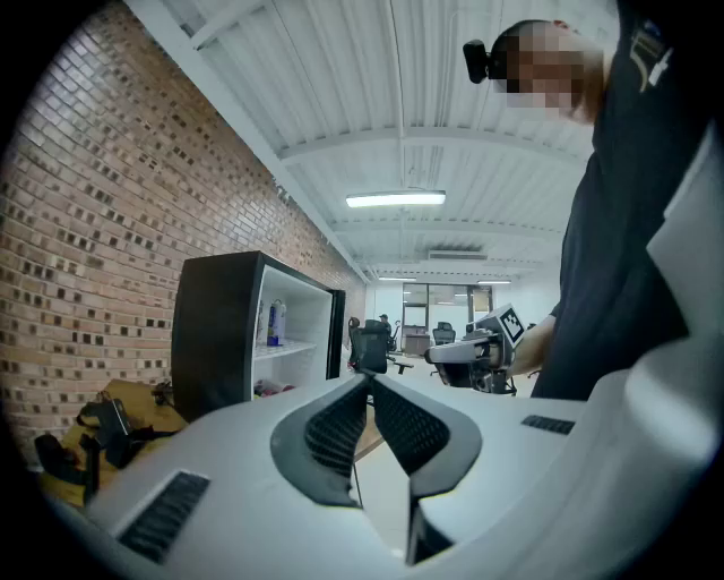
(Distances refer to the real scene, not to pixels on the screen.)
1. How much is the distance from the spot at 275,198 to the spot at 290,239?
Approximately 0.48 meters.
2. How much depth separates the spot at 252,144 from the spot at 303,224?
Approximately 0.84 meters.
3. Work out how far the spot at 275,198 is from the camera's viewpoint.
Approximately 1.61 meters.
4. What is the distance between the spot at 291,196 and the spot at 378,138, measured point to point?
Approximately 1.21 meters.
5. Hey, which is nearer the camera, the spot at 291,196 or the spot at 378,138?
The spot at 378,138.
